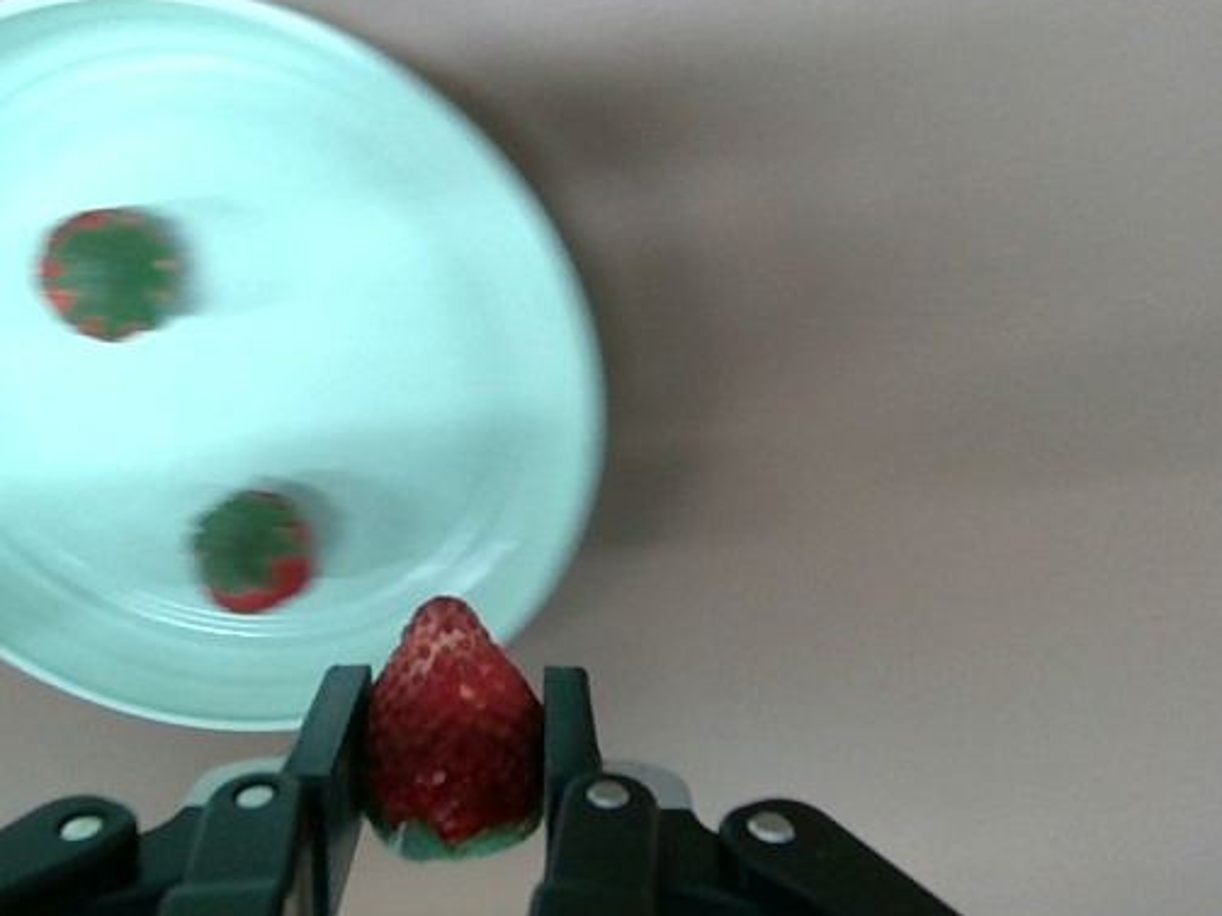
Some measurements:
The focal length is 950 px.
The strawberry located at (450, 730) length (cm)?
Probably 3.8 centimeters.
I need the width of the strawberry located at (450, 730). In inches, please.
Best guess: 1.1 inches.
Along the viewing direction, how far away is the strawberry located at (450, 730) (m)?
Roughly 0.136 meters.
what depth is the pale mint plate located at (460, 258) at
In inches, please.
9.0 inches, roughly.
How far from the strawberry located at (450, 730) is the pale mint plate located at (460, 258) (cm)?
roughly 12.1 centimeters
